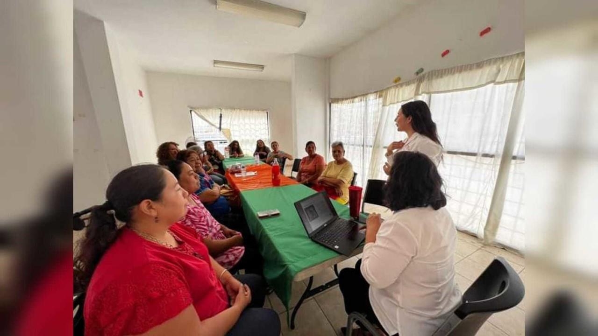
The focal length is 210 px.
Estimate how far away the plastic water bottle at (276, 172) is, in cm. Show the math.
Opposite edges: (276, 158), (275, 186)
True size ≈ 31.3 cm
Apparent size = √((276 − 275)² + (186 − 158)²) = 28 px
Depth = focal length × true size / apparent size = 210 × 31.3 / 28 = 234.8 cm
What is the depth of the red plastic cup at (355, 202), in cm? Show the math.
Opposite edges: (355, 185), (355, 219)
True size ≈ 22.7 cm
Apparent size = 219 − 185 = 34 px
Depth = focal length × true size / apparent size = 210 × 22.7 / 34 = 140.2 cm
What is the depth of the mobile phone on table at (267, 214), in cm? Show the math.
Opposite edges: (256, 215), (280, 211)
True size ≈ 16.9 cm
Apparent size = √((280 − 256)² + (215 − 211)²) = 24 px
Depth = focal length × true size / apparent size = 210 × 16.9 / 24 = 147.9 cm
